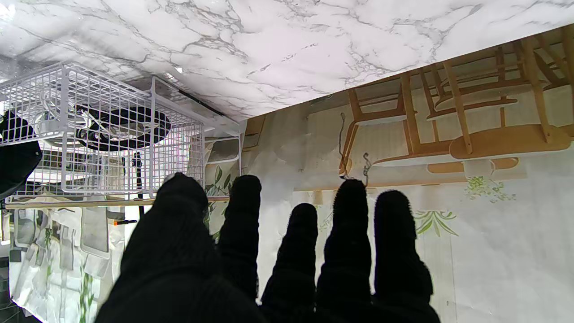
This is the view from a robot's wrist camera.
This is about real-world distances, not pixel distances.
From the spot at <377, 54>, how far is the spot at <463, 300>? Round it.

46 centimetres.

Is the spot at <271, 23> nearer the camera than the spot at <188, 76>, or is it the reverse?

The spot at <271, 23>.

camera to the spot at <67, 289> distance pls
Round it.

171 centimetres.

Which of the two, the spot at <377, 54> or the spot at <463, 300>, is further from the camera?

The spot at <463, 300>.

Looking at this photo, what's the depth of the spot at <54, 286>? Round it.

184 centimetres.

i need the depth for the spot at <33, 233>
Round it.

222 centimetres.

